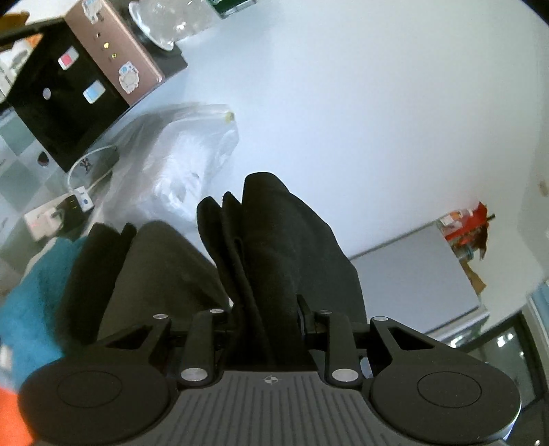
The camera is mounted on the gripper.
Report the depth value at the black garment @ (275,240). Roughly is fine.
Around 13 centimeters.
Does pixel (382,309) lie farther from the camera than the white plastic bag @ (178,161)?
Yep.
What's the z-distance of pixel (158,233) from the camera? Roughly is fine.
Approximately 27 centimeters.
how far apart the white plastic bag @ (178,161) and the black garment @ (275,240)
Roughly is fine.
Roughly 40 centimeters.
